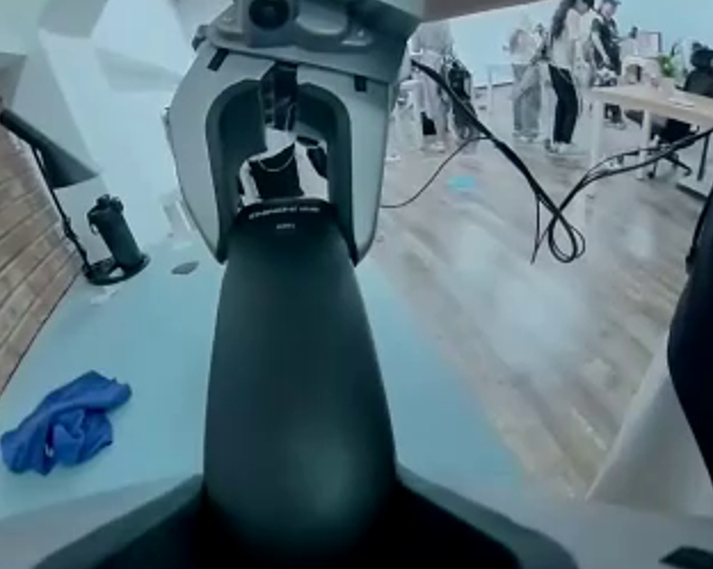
In this image, which is closer: the spot at x=133, y=346 or the spot at x=67, y=270?
spot at x=133, y=346
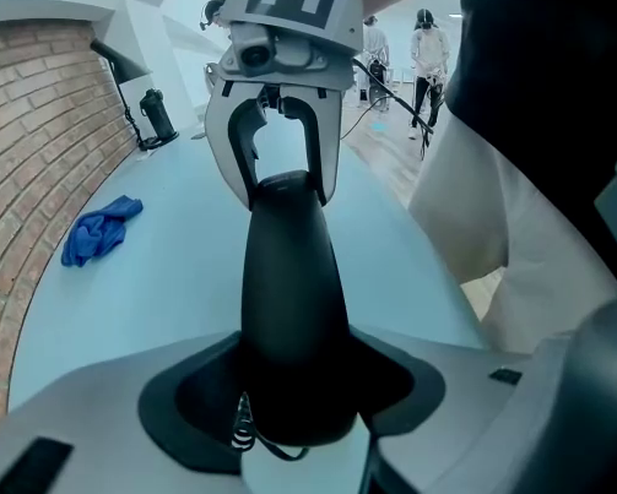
In this image, which is closer: the spot at x=317, y=325 or the spot at x=164, y=177?
spot at x=317, y=325
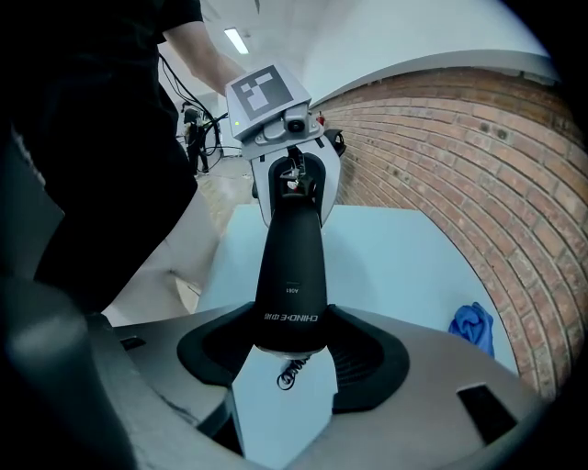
In this image, which is closer: the spot at x=414, y=214 or the spot at x=368, y=136?
spot at x=414, y=214
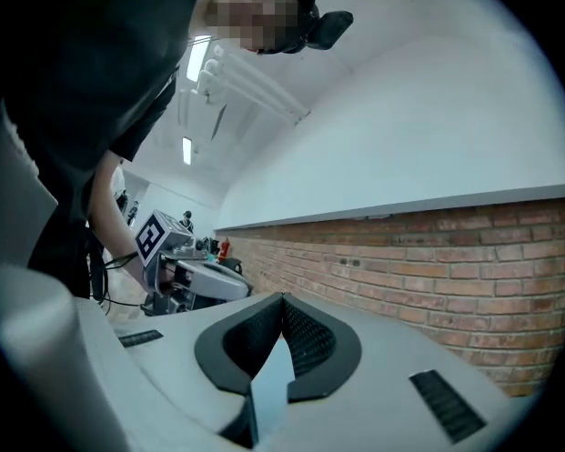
In this image, which is closer: the spot at x=247, y=104 or the spot at x=313, y=139?
spot at x=313, y=139
